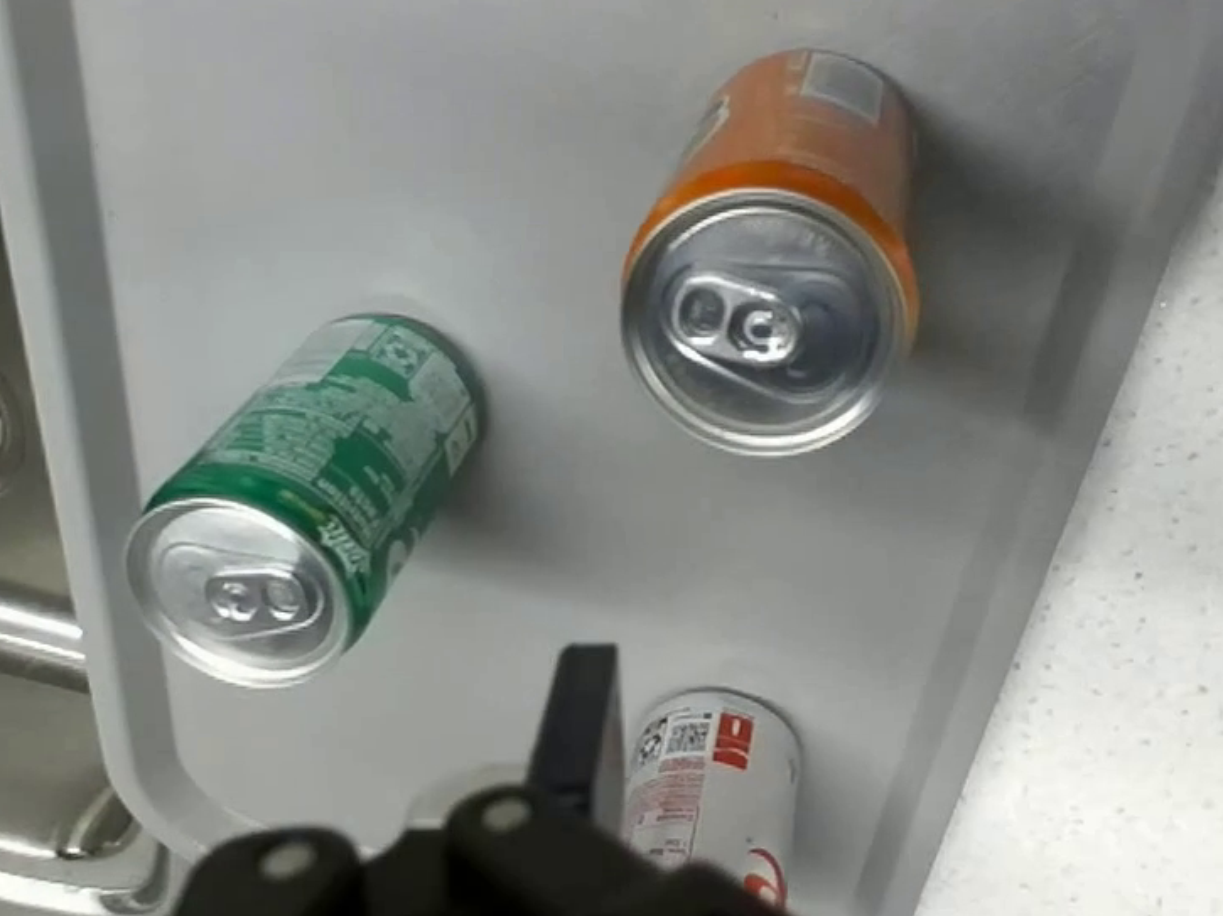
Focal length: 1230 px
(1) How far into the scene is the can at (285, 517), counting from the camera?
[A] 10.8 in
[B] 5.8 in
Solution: A
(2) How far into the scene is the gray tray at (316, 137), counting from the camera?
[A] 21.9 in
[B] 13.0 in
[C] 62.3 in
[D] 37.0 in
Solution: B
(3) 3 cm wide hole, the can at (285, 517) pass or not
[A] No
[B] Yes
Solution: A
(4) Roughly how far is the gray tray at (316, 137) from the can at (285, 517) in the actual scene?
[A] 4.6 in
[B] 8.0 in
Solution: A
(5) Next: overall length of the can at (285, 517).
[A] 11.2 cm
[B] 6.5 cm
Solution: A
